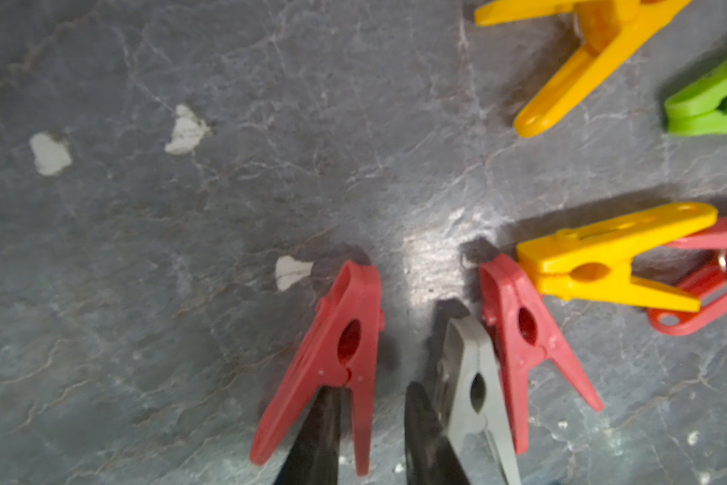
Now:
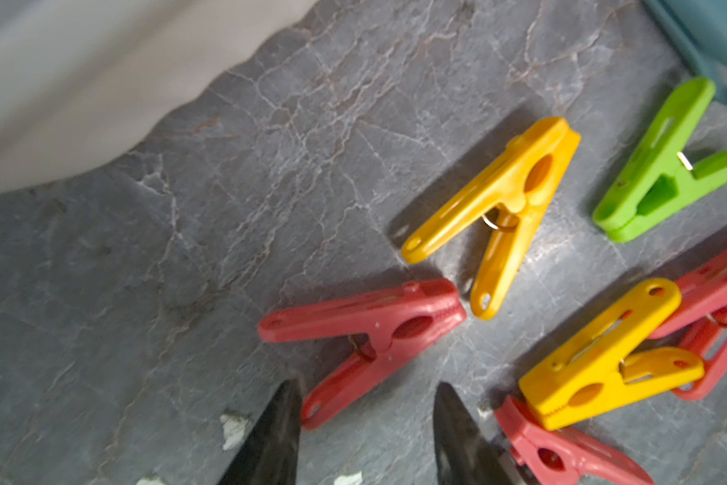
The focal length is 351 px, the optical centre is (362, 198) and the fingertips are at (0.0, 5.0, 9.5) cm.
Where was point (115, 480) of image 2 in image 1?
[6, 116]
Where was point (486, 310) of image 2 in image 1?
[529, 128]
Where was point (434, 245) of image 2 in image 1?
[519, 13]
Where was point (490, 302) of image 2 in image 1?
[537, 122]
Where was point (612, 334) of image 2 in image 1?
[634, 228]
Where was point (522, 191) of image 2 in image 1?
[637, 0]
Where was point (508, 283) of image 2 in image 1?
[564, 111]
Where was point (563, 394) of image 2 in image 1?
[569, 260]
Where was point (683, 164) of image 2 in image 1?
out of view
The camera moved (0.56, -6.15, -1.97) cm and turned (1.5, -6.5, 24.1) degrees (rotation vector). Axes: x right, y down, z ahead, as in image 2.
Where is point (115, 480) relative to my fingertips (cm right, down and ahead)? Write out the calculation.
Same point in image 1: (6, 116)
Lens distortion: small, but non-square pixels can throw off triangulation
Depth ≈ 10.3 cm
Right of the camera ≈ -7.3 cm
Down from the camera ≈ 7.8 cm
Offset = (right, down, depth) − fingertips = (-7.3, 7.8, 10.3) − (0.0, 5.0, 9.5) = (-7.3, 2.8, 0.8) cm
Would closing now pinch that exact spot? no
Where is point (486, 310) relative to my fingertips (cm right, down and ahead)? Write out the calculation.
Same point in image 1: (529, 128)
Lens distortion: small
Without the rotation = (529, 128) rotated by (-1.5, 6.5, -24.1) degrees = (533, 60)
Parallax in y = 60 − 310 = -250 px
Pixels from centre = 60 − 198 = -138 px
Depth = (focal length × move down − pixels from centre × move ahead) / parallax = (351 × (-6.15) − (-138) × (-1.97)) / (-250) = (-2158.65 − 271.86) / (-250) = -2430.51 / (-250) = 9.7 cm
Right of the camera ≈ 3.4 cm
Down from the camera ≈ 2.9 cm
Offset = (right, down, depth) − fingertips = (3.4, 2.9, 9.7) − (0.0, 5.0, 9.5) = (3.4, -2.1, 0.2) cm
Would closing now pinch that exact spot? maybe
